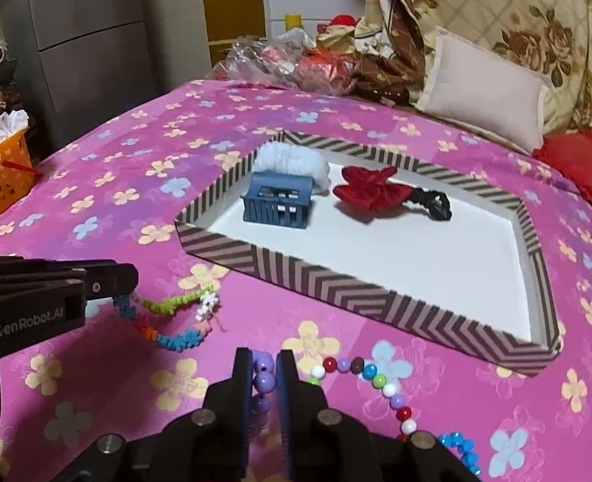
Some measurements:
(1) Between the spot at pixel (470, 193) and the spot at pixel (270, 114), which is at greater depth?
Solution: the spot at pixel (270, 114)
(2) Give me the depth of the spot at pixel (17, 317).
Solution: 6.2 cm
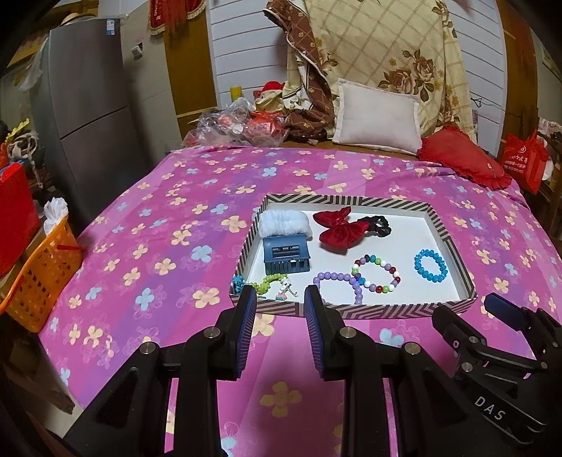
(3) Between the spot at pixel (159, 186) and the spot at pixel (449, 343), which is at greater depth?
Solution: the spot at pixel (159, 186)
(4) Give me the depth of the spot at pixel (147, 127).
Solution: 130.9 cm
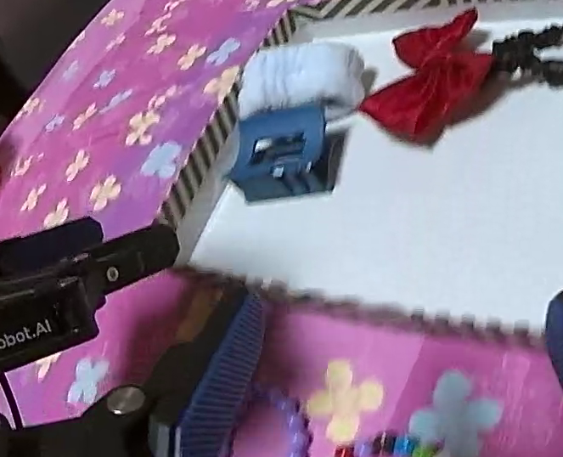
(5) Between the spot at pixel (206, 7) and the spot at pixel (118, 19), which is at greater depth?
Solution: the spot at pixel (118, 19)
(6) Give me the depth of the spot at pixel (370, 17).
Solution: 36.1 cm
